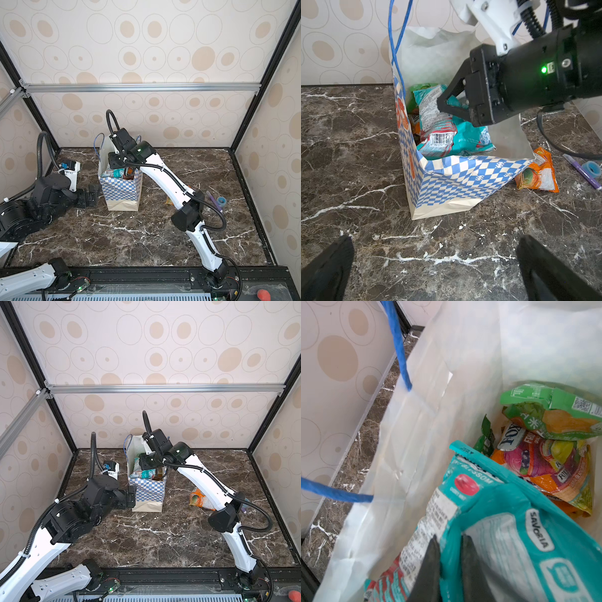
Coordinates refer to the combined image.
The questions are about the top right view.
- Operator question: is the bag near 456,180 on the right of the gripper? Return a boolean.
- true
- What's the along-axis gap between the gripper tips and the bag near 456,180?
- around 12.3 centimeters
